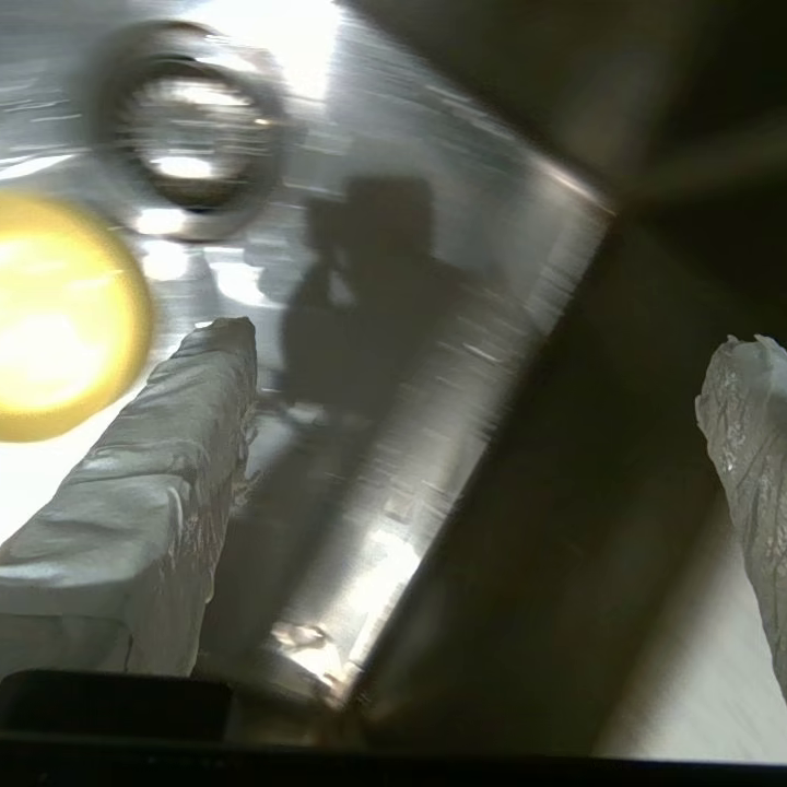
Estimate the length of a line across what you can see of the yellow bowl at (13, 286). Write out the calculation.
True size ≈ 13.3 cm
Endpoints: (13, 191), (13, 442)
Apparent size = 442 − 191 = 251 px
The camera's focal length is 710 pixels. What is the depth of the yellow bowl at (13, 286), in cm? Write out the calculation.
Depth = focal length × true size / apparent size = 710 × 13.3 / 251 = 37.6 cm
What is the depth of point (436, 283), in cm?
43.7
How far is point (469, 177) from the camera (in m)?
0.436
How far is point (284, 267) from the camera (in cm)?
41.4
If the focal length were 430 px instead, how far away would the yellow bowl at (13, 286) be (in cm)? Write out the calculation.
Depth = focal length × true size / apparent size = 430 × 13.3 / 251 = 22.8 cm
